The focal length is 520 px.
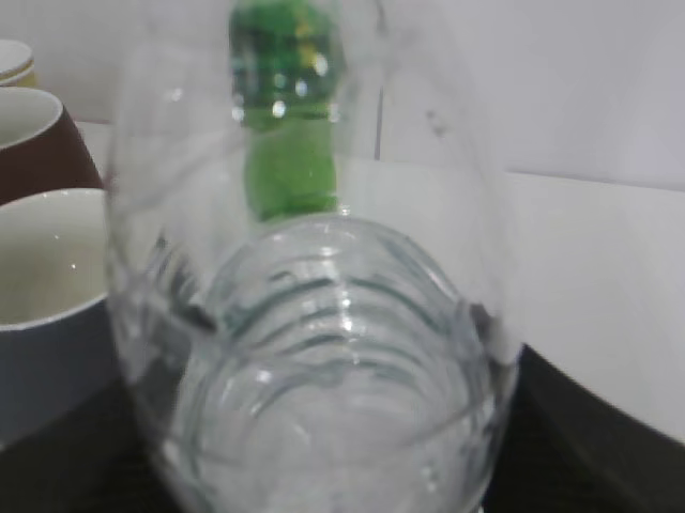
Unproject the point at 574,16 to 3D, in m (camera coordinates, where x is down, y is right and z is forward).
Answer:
(-0.145, 0.150, 0.347)

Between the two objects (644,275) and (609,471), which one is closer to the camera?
(609,471)

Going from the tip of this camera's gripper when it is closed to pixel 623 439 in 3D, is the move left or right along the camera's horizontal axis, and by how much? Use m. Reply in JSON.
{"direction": "right", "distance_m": 0.037}

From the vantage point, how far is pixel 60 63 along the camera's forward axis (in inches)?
18.82

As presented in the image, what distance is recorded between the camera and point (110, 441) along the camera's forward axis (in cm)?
7.0

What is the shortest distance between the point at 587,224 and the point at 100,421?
0.32 m

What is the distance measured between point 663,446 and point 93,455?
0.237 feet

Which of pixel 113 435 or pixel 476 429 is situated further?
pixel 476 429

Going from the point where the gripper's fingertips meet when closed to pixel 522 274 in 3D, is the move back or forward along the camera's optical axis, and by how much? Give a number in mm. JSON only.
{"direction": "forward", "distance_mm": 177}

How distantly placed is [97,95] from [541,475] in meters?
0.51

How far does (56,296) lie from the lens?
0.673ft

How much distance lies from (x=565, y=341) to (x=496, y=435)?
0.597 ft

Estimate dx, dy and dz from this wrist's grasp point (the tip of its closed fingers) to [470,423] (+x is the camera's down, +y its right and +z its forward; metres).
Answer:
(0.013, 0.027, -0.013)

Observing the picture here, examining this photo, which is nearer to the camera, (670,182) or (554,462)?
(554,462)

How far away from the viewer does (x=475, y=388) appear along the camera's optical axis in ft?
0.34

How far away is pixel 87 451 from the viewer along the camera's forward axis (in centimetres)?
6.8

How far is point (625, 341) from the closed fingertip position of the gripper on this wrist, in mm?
193

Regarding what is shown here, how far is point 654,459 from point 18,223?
0.20 meters

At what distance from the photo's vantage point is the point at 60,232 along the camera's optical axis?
0.20 m

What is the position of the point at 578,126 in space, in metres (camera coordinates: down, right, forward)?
(-0.081, 0.171, 0.388)

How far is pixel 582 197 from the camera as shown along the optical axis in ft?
1.18

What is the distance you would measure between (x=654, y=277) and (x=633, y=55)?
0.16m

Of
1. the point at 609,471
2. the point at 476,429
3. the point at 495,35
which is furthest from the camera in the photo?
the point at 495,35

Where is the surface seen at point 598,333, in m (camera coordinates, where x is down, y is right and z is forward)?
(0.048, 0.125, 0.260)

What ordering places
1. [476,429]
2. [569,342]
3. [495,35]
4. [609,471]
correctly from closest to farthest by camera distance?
[609,471], [476,429], [569,342], [495,35]

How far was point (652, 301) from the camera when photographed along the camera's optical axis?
0.908 feet

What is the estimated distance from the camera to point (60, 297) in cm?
20.6
